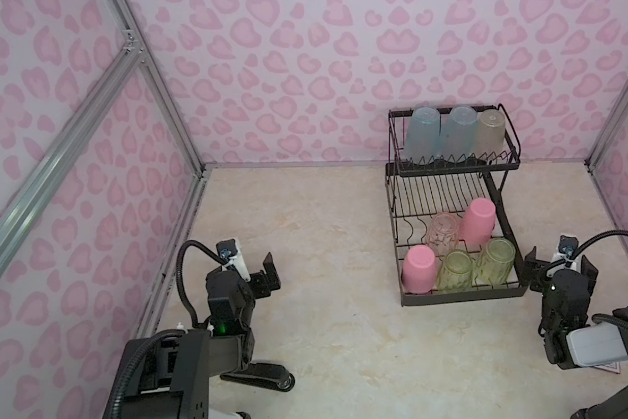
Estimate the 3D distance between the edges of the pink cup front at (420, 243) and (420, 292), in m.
0.116
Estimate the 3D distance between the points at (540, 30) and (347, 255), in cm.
70.1
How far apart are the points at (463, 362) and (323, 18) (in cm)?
81.0
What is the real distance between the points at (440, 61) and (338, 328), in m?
0.678
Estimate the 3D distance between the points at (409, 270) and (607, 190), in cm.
71.6
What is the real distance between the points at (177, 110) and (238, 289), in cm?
61.7
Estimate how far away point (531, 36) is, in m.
0.977
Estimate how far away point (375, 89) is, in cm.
107.7
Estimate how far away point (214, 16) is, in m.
0.931
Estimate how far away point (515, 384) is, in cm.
83.7
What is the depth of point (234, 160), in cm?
125.5
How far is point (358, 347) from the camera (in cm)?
88.8
